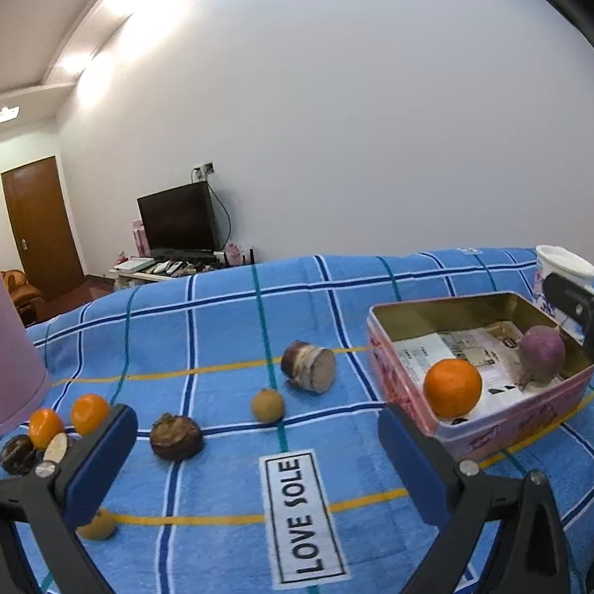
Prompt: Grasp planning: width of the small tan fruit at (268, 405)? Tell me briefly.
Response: Probably around 1.0 inches.

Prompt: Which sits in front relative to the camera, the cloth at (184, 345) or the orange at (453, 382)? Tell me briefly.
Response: Pretty sure it's the orange.

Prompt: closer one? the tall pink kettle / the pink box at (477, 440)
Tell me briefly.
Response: The pink box is nearer the lens.

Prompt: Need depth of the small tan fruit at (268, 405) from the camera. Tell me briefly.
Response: I'd say 8.2 inches.

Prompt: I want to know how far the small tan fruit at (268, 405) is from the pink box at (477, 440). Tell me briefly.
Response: About 5.8 inches, straight-line.

